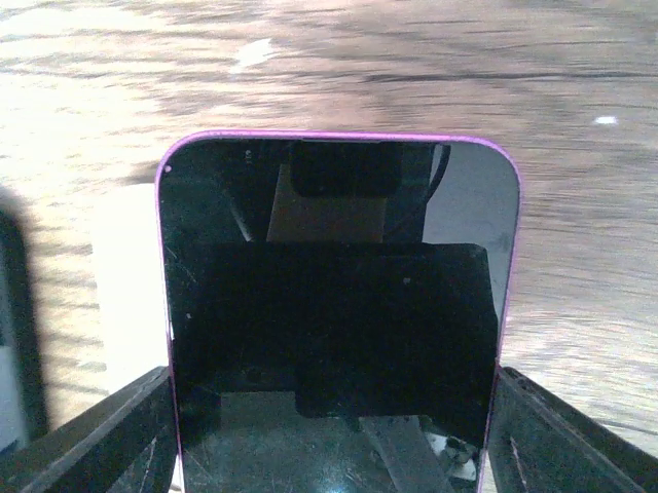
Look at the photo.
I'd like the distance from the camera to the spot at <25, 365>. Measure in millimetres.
159 millimetres
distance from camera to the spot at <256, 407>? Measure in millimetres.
85 millimetres
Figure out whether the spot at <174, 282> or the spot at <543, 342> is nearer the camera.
the spot at <174, 282>
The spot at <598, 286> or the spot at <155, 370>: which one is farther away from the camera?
the spot at <598, 286>
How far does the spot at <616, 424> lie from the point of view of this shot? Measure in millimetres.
127 millimetres
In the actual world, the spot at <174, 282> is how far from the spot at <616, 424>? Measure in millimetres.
141 millimetres
